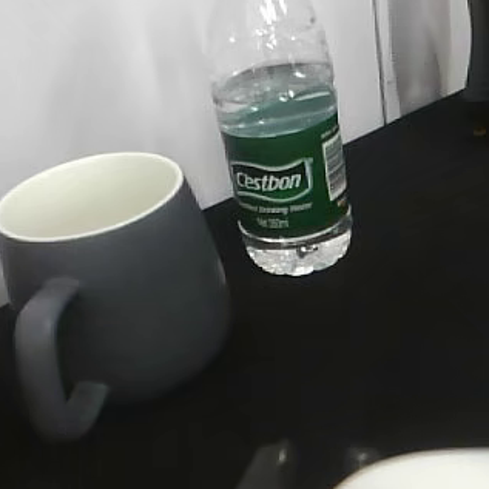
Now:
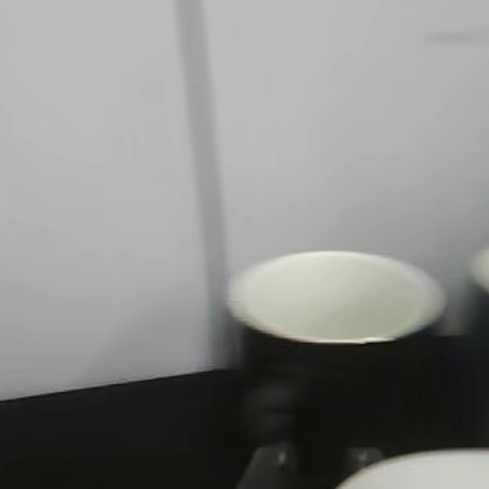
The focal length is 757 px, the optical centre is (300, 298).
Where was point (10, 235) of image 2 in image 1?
out of view
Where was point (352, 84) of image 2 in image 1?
out of view
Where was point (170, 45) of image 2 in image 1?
out of view
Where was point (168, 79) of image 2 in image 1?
out of view
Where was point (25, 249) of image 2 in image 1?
out of view
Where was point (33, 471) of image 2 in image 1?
out of view
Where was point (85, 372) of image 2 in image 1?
out of view
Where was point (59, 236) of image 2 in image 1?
out of view
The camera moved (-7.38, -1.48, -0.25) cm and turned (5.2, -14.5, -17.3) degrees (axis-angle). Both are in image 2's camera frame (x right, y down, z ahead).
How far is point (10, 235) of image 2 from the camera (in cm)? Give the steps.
Same point in image 1: out of view, so can't triangulate
Estimated depth ≈ 36.5 cm
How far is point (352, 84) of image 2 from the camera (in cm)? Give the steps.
Same point in image 1: out of view, so can't triangulate
Estimated depth ≈ 38.5 cm
